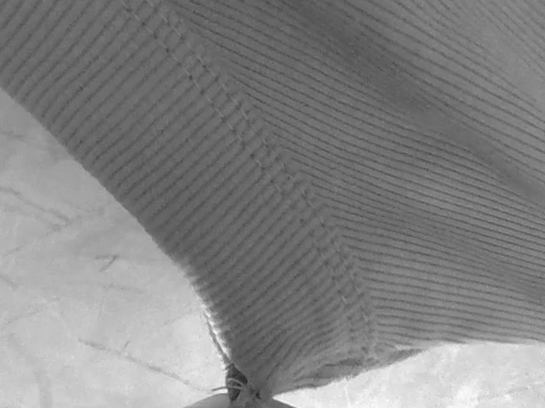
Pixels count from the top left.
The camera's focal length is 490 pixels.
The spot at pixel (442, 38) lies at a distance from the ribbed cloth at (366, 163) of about 1 in.
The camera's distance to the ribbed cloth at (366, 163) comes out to 4 in.
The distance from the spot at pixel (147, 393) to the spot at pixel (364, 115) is 4 in.
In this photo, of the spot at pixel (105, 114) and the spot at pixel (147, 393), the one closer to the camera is the spot at pixel (105, 114).
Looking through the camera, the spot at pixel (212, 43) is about 3 in away.
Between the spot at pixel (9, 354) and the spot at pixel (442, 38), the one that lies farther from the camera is the spot at pixel (9, 354).
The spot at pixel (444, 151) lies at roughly 4 in from the camera.
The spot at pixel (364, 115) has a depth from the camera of 4 in.
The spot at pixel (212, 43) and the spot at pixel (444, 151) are 2 in apart.
